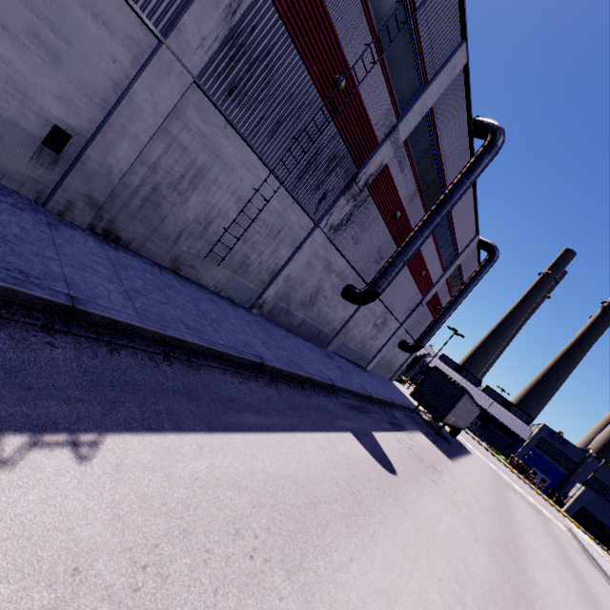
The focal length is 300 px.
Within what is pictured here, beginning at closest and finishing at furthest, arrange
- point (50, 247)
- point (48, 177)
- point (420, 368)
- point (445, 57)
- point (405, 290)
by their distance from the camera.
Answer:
point (50, 247) < point (48, 177) < point (445, 57) < point (405, 290) < point (420, 368)

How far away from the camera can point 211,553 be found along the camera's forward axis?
3.25 metres

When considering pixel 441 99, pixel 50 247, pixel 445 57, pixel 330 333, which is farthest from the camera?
pixel 330 333

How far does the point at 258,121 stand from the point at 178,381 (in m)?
8.40

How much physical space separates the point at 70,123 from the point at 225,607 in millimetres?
9515

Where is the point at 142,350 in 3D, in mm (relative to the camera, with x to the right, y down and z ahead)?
(-2993, 834, 5617)

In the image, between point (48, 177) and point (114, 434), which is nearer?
point (114, 434)

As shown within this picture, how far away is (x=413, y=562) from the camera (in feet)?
19.1

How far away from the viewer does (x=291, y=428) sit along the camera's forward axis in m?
7.14

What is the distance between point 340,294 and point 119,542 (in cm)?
1610

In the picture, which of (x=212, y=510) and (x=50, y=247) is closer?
(x=212, y=510)

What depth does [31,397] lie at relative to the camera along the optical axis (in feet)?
11.0

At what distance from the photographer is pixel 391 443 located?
12180 mm

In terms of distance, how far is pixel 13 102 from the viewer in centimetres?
641

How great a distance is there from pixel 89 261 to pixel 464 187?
57.5 ft

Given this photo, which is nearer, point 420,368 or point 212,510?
point 212,510

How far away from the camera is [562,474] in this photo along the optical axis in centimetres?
5366

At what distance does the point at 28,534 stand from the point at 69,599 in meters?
0.58

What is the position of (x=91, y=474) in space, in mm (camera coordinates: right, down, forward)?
(-2170, 1716, 3094)

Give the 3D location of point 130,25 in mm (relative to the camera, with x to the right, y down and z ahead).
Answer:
(-3924, -6277, 6844)

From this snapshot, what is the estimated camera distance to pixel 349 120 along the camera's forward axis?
1184cm

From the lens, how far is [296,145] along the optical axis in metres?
11.0

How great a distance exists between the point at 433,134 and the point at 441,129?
0.68 m
